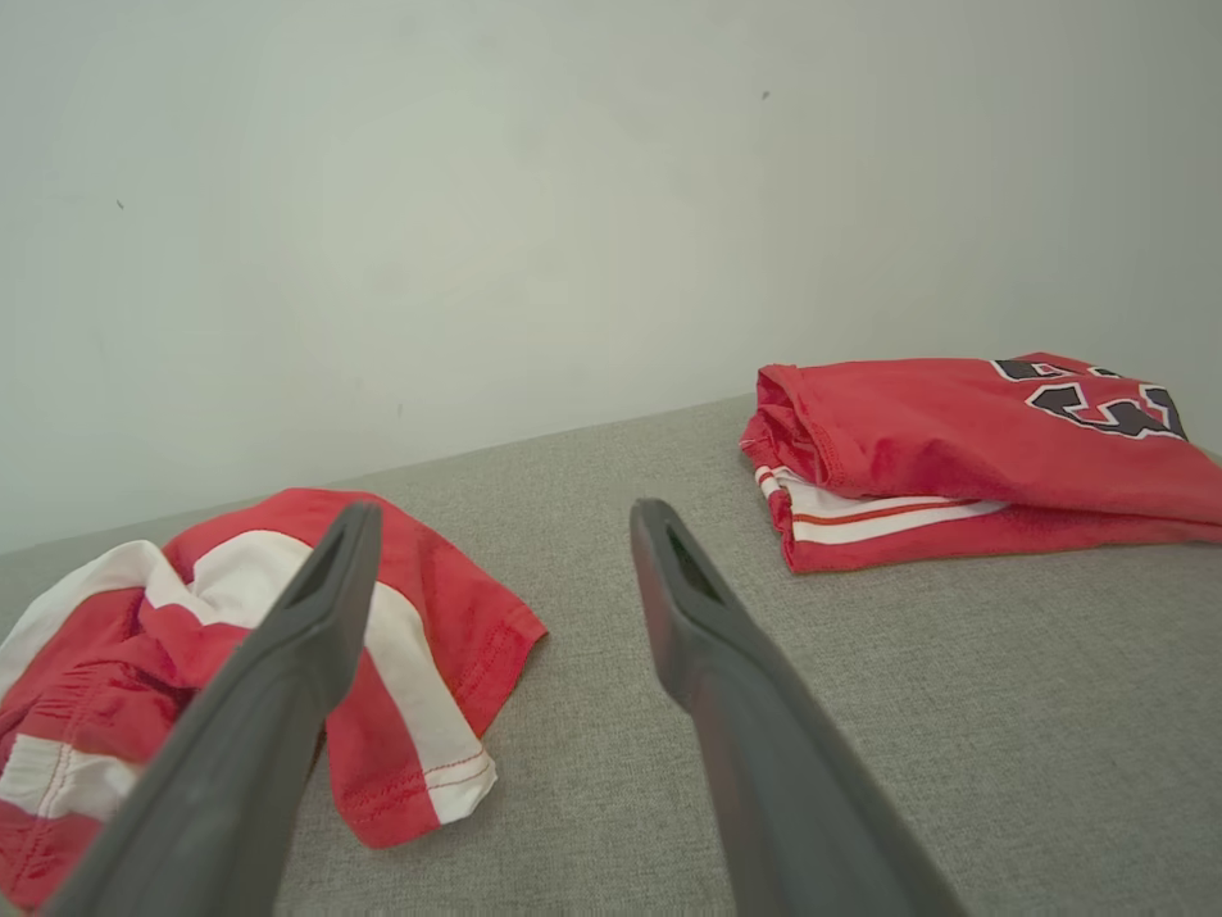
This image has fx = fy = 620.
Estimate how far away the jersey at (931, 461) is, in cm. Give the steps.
True size ≈ 20.0 cm
Opposite edges: (755, 470), (1200, 449)
Size in the image = sqrt((1200 - 755)^2 + (470 - 449)^2) = 445 px
Distance from the camera = focal length * true size / size in the image = 620 * 20.0 / 445 = 27.9 cm
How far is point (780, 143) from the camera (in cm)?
53.3
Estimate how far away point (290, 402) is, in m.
0.637
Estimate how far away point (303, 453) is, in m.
0.662
